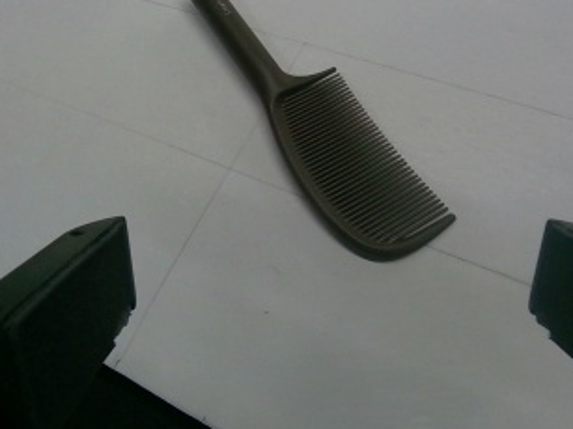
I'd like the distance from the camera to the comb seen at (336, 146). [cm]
Around 21.0 cm
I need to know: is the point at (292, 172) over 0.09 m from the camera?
Yes
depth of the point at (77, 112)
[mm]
Around 241 mm
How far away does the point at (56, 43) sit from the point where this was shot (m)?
Around 0.266 m
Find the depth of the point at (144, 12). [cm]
Around 26.8 cm
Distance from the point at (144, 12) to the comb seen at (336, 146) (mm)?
Around 166 mm
